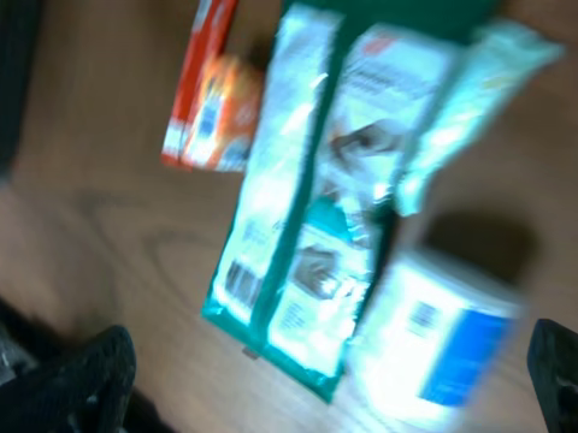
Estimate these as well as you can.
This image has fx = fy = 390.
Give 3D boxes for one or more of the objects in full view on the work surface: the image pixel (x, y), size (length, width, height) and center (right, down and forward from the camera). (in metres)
- green and white packet: [506, 54]; [0.136, 0.037, 0.038]; [0.105, -0.061, 0.234] m

